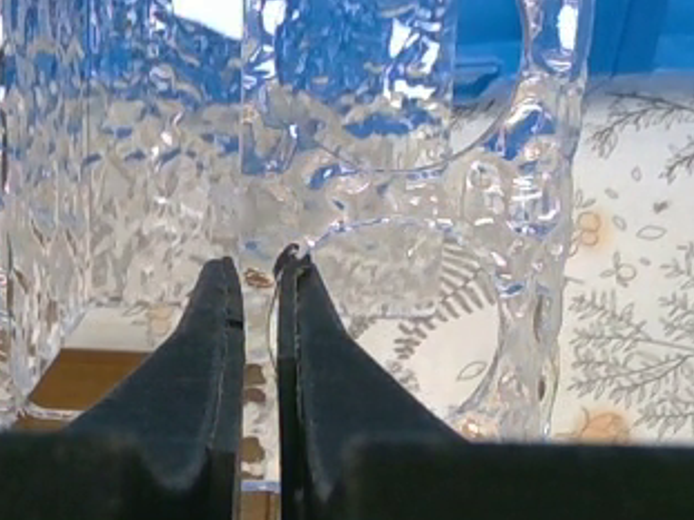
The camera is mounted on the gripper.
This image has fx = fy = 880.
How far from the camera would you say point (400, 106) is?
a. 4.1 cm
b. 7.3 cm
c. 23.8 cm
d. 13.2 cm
d

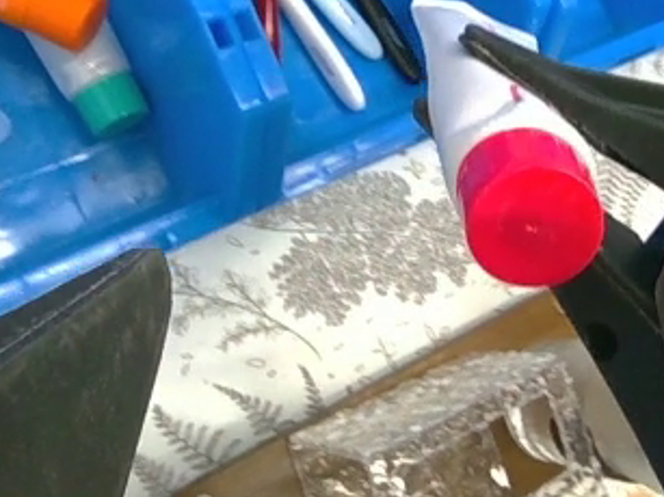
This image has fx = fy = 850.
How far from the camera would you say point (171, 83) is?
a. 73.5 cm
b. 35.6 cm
b

